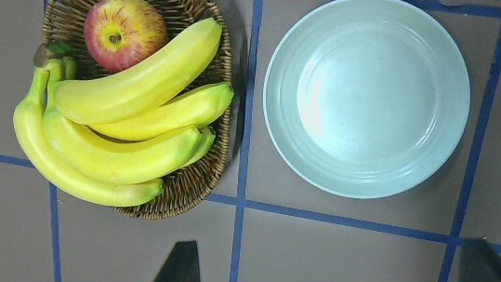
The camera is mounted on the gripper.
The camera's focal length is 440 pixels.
Say how far the tool tip is from the plate at x=367, y=86. Use inches.
11.6 inches
